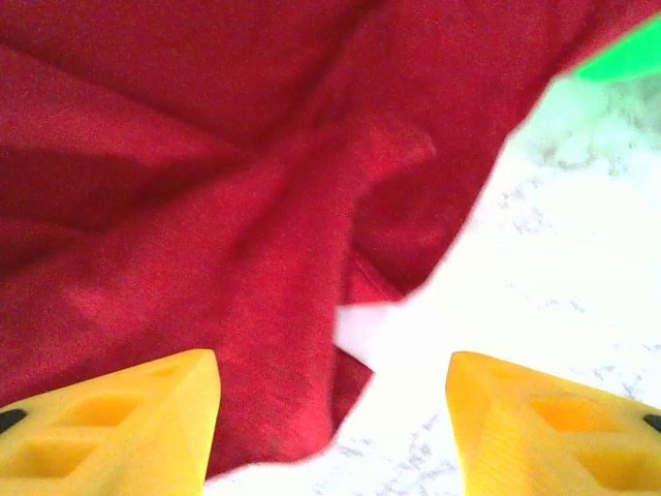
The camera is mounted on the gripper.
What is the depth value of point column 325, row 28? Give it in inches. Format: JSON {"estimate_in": 9.2}
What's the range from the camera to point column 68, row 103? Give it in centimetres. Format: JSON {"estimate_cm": 19.1}
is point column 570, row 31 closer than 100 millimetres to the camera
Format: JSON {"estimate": false}
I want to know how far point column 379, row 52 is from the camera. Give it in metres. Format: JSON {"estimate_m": 0.247}
